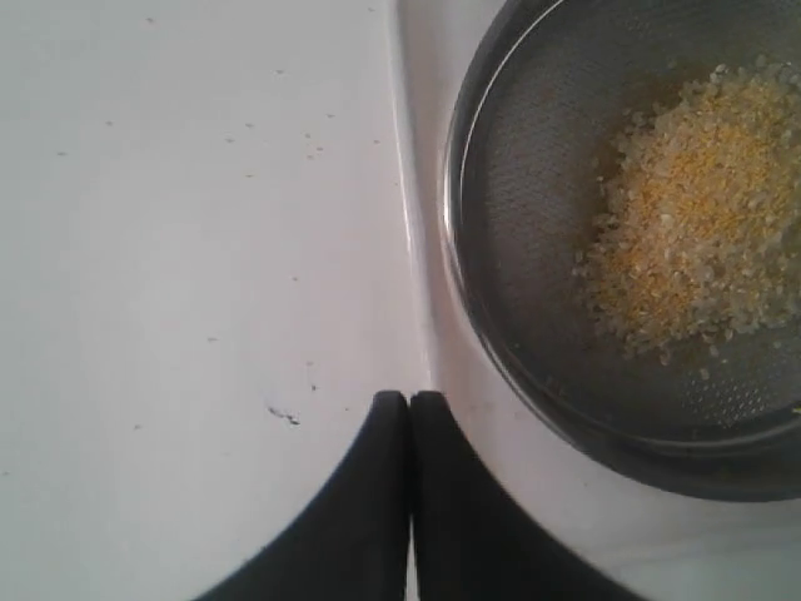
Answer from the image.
1. The sieve at 526,188: left or right of the hand?
right
2. how far is the hand from the grains at 701,226 at the finger tips
roughly 172 mm
3. Tell me whether the jaws would still fall short of the sieve at 526,188 once pushed 300 mm along their axis. True or false?
false
